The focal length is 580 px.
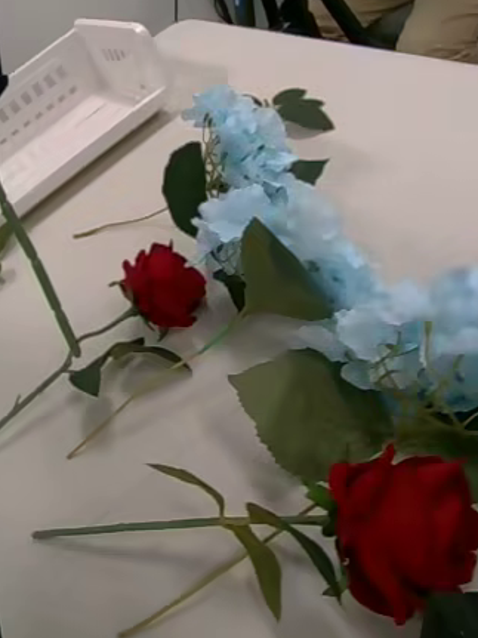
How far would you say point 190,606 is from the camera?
35.2 centimetres

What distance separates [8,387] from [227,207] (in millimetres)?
290

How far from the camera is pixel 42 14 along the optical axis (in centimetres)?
219.7

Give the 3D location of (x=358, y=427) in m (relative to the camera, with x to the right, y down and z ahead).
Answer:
(0.077, 0.070, 0.384)

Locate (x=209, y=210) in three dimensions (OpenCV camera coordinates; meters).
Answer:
(-0.025, -0.089, 0.480)

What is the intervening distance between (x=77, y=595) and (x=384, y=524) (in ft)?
0.744

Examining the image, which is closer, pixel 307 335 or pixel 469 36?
pixel 307 335

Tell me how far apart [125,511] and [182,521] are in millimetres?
56

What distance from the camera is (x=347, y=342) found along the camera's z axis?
368 mm

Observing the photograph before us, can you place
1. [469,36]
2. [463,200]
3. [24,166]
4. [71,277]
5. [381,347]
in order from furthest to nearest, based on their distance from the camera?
[469,36] > [24,166] > [71,277] > [463,200] > [381,347]

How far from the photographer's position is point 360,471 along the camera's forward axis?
0.999 feet

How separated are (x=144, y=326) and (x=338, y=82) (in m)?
0.396

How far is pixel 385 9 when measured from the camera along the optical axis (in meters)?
1.491

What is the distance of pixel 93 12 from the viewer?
227.9 centimetres

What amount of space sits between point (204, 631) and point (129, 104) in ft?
2.621

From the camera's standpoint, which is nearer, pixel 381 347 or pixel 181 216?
pixel 381 347

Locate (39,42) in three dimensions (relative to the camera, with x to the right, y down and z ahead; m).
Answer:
(-0.790, -1.097, 2.245)

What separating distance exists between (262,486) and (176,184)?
10.48 inches

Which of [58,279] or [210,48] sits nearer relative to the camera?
[58,279]

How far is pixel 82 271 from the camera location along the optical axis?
65.8cm

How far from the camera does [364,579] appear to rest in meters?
0.282

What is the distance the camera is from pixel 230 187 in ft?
1.787

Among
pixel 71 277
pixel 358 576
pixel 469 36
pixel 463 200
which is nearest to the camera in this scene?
pixel 358 576
